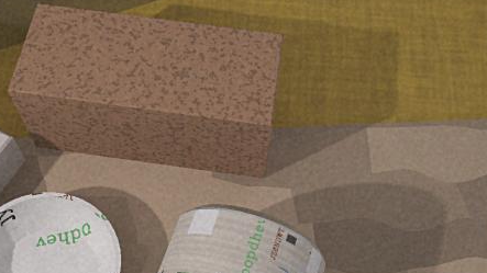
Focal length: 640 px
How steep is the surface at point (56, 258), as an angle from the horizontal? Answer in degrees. 0°
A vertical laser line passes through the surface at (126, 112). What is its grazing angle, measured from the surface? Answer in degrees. 1°
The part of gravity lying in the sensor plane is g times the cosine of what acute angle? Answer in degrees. 60°
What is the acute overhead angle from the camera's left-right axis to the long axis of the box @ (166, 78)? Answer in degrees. 7°
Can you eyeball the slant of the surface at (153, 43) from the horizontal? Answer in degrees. 0°
